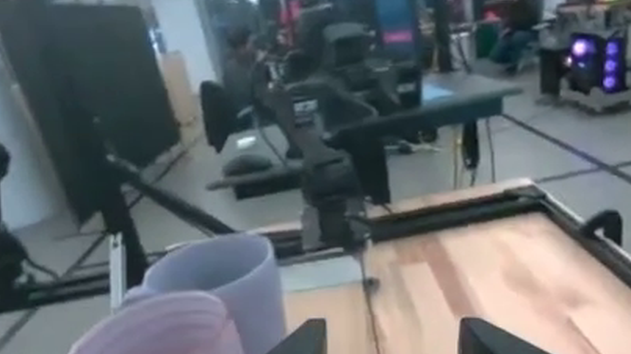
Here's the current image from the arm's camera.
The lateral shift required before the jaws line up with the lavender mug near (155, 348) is 12 centimeters left.
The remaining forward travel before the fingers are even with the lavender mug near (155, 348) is 16 centimeters.
